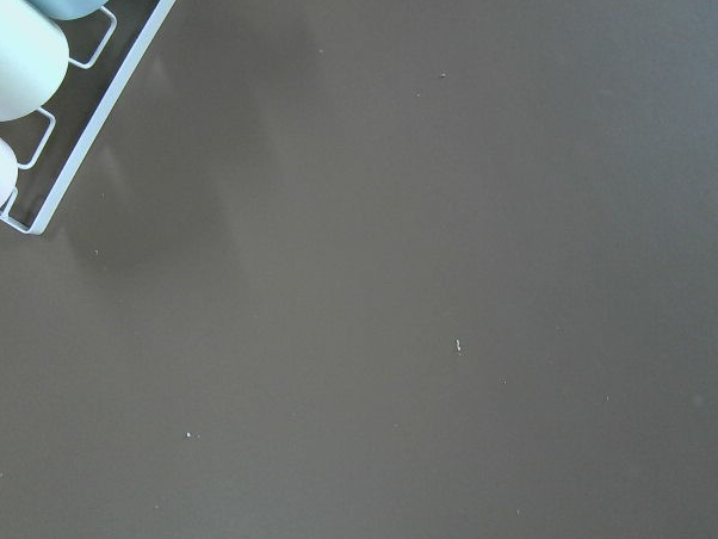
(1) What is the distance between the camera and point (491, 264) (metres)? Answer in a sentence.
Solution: Point (491, 264) sits 0.387 m from the camera.
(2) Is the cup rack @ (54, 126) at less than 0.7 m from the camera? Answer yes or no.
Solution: yes
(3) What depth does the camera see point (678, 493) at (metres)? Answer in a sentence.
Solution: The z-distance from the camera to point (678, 493) is 0.372 m.
